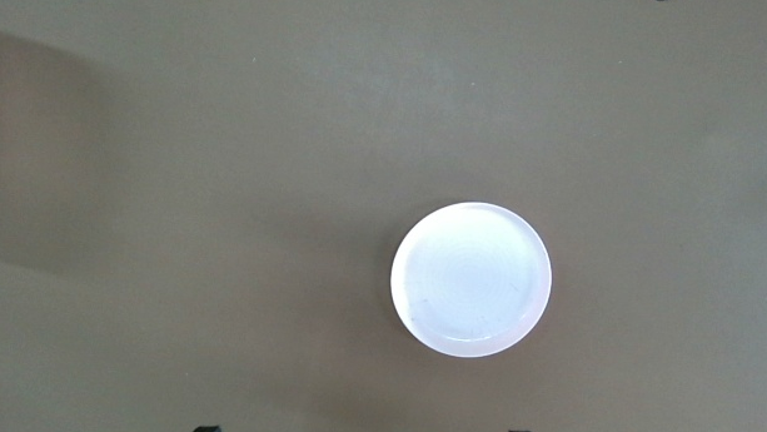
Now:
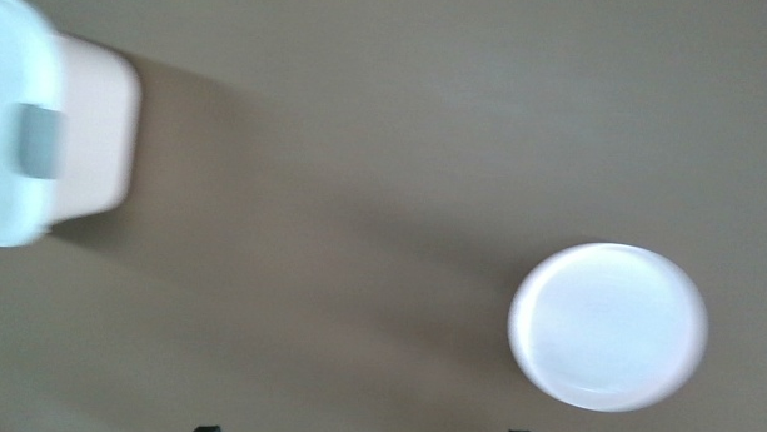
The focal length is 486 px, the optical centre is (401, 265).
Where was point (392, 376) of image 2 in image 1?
[283, 347]
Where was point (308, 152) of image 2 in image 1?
[178, 131]
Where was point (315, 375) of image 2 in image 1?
[206, 354]
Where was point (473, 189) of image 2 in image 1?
[344, 160]
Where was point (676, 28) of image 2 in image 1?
[509, 7]
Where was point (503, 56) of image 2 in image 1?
[361, 33]
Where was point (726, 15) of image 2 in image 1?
out of view
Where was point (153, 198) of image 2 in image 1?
[9, 186]
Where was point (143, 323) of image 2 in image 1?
[10, 322]
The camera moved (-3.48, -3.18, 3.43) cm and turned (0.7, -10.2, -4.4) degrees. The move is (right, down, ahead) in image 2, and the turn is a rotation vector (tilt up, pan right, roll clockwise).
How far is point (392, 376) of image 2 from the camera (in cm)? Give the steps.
Same point in image 1: (283, 347)
Lens distortion: small
Without the rotation = (283, 347) rotated by (-0.7, 10.2, 4.4) degrees = (366, 345)
Disparity in y = 345 - 376 = -31 px
Pixels from centre = 345 - 265 = 80 px
Depth = (focal length * move down - pixels from centre * move ahead) / disparity = (486 * (-3.18) - 80 * 3.43) / (-31) = (-1545.48 - 274.4) / (-31) = -1819.88 / (-31) = 58.7 cm
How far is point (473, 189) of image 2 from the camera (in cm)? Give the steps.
Same point in image 1: (344, 160)
Lens distortion: small
Without the rotation = (344, 160) rotated by (-0.7, 10.2, 4.4) degrees = (439, 166)
Disparity in x = 439 - 473 = -34 px
Pixels from centre = 439 - 401 = 38 px
Depth = (focal length * move right - pixels from centre * move ahead) / disparity = (486 * (-3.48) - 38 * 3.43) / (-34) = (-1691.28 - 130.34) / (-34) = -1821.62 / (-34) = 53.6 cm
